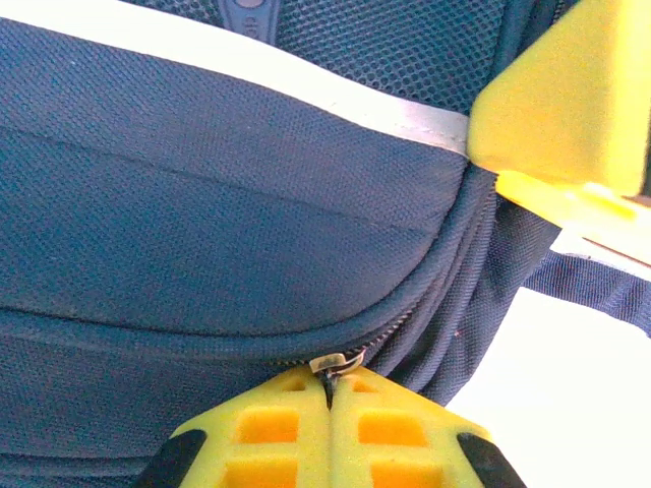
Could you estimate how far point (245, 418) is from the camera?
7.0 centimeters
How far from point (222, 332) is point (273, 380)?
1.6 centimeters
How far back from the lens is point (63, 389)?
9.0 centimeters
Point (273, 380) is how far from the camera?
8.3 centimeters
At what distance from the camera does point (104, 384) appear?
9.1 centimeters
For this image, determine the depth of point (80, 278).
8.4 centimeters
